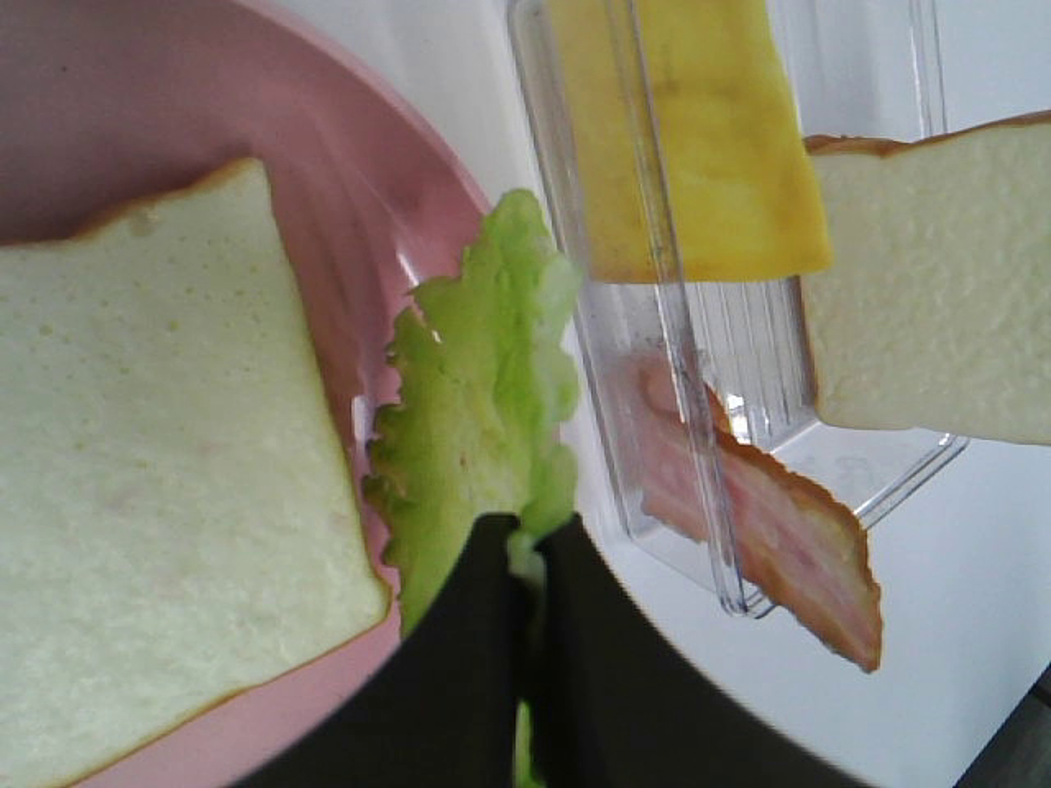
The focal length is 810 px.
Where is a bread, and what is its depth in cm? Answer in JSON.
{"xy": [163, 476], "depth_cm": 15.6}
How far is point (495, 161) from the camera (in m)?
0.227
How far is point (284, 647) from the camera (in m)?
0.174
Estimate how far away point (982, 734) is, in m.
0.452
